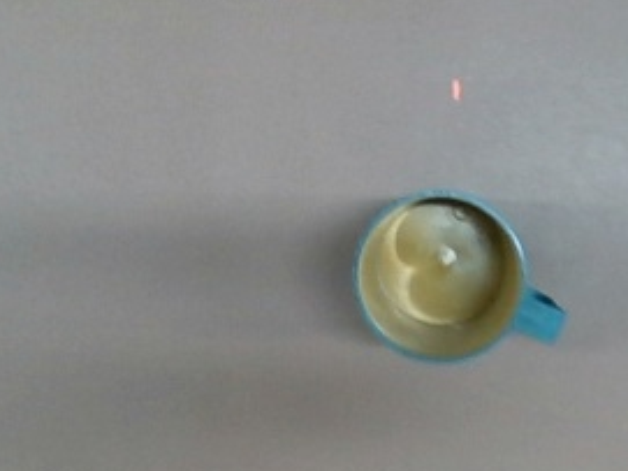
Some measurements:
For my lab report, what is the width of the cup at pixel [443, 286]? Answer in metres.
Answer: 0.092 m
